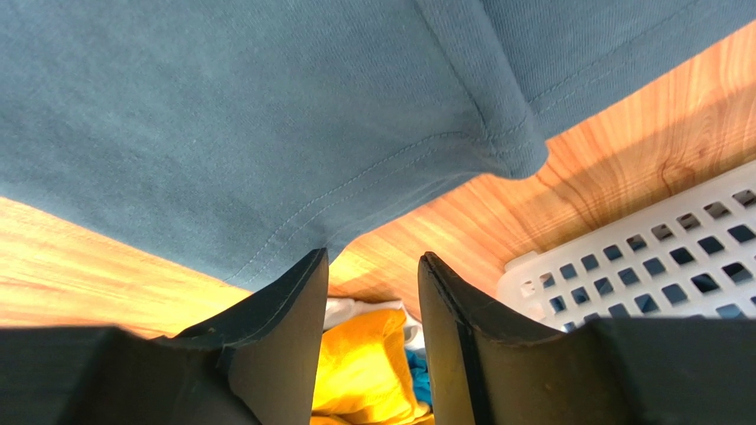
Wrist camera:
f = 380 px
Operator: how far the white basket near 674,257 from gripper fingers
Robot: ~0.126 metres.
